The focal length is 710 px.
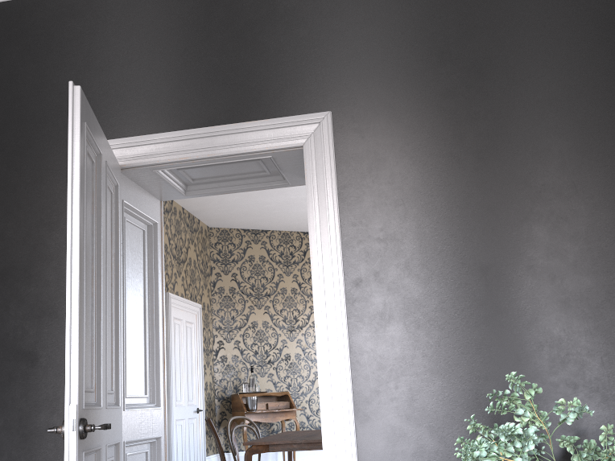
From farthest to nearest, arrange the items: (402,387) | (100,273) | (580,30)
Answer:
(580,30), (402,387), (100,273)

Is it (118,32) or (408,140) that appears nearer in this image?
(408,140)

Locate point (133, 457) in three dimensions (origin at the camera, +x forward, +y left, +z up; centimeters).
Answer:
(389, 96, -125)

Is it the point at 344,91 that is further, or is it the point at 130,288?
the point at 130,288

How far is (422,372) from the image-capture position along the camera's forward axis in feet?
11.3

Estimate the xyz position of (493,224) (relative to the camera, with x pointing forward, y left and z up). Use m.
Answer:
(3.53, -0.91, 0.03)

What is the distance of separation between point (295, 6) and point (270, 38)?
0.23 meters

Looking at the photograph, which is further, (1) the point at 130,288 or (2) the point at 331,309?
(1) the point at 130,288

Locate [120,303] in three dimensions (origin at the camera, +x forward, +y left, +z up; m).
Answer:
(3.71, 0.98, -0.38)

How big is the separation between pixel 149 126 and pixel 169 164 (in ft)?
0.80

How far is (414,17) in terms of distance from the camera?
12.6 ft

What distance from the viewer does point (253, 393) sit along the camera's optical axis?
10.9 m

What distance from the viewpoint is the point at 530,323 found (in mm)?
3402

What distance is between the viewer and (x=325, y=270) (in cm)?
362

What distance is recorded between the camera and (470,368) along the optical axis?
3402mm

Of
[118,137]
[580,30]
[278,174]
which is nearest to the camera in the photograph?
[580,30]

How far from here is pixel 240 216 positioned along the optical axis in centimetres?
1110

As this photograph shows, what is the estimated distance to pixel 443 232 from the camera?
11.7 ft

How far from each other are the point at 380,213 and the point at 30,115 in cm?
212

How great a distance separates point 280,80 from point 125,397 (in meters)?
1.90

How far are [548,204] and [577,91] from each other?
602mm

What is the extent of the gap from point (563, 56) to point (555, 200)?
29.7 inches

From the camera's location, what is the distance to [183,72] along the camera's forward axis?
401cm
